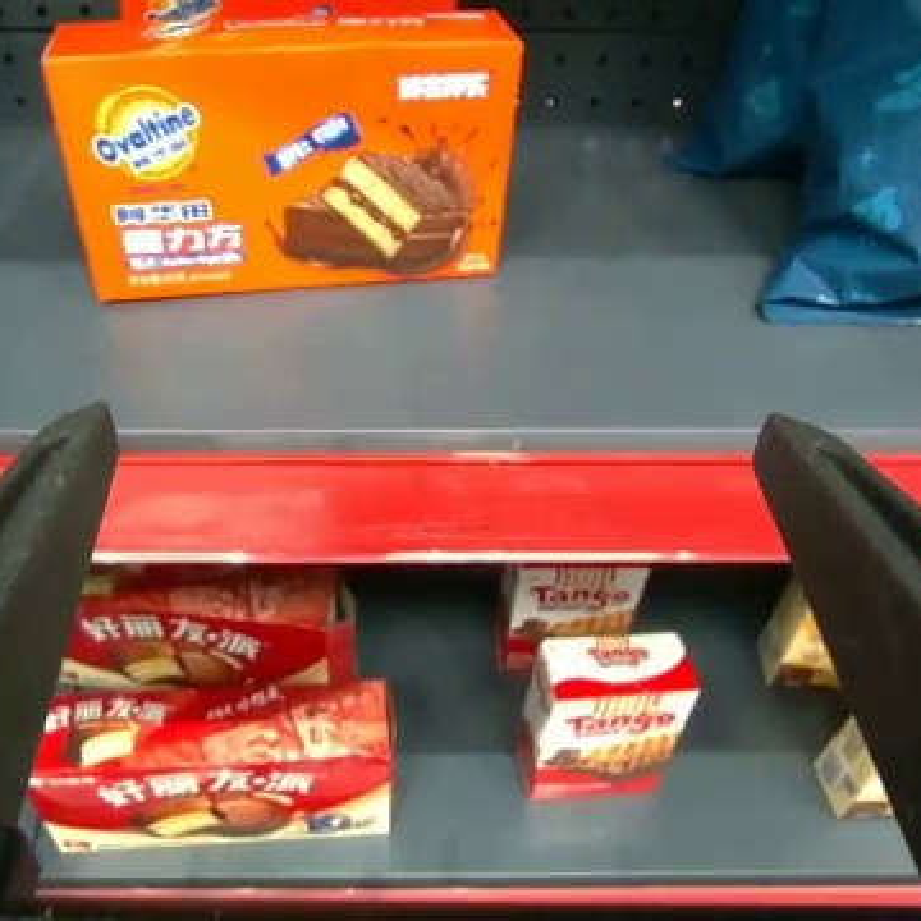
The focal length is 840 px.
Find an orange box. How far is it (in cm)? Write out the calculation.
Pixel: (287, 149)
Edge pixels: (65, 162), (510, 148)
Size in the image = sqrt((510 - 65)**2 + (162 - 148)**2) = 445 px
True size ~ 18.0 cm
Depth = focal length * true size / size in the image = 840 * 18.0 / 445 = 34.0 cm
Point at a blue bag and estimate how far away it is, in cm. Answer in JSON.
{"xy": [748, 139], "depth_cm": 45.0}
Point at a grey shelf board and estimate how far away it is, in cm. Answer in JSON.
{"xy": [605, 349], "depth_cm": 35.1}
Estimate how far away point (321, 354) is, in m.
0.35
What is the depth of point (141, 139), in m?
0.32
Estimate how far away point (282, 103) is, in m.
0.32
